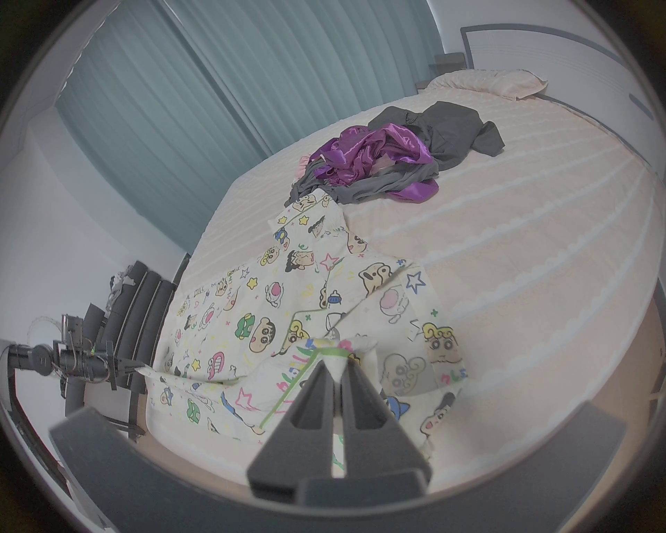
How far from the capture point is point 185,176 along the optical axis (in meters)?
1.314

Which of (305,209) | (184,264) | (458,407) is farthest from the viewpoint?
(184,264)

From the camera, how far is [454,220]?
0.757 ft

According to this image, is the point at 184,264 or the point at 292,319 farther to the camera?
the point at 184,264

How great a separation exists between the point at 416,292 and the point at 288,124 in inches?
61.93

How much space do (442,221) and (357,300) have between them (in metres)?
0.175

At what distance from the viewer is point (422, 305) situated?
0.584ft

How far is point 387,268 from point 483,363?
14.4cm

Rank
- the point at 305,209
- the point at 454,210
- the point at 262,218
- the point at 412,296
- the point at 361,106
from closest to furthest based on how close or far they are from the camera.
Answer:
the point at 412,296 → the point at 454,210 → the point at 305,209 → the point at 262,218 → the point at 361,106

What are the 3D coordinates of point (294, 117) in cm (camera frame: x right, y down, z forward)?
(-29.4, -116.3, 113.5)

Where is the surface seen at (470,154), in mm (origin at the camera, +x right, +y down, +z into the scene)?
(301, -244, 294)

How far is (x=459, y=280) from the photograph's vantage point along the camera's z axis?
18.4cm

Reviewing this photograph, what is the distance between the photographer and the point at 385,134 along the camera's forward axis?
23.5 centimetres

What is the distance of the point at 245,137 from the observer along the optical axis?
47.07 inches

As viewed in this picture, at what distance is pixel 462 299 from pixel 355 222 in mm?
210

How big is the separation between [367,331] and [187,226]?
2401 mm

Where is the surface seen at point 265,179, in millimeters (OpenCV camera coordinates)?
(-309, -404, 757)

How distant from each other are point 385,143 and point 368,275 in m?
0.223

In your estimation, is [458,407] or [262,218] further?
[262,218]

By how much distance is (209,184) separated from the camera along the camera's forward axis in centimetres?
145.2

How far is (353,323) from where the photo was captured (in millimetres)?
207

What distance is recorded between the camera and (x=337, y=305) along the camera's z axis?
0.223 metres

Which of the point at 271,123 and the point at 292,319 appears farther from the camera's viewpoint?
the point at 271,123
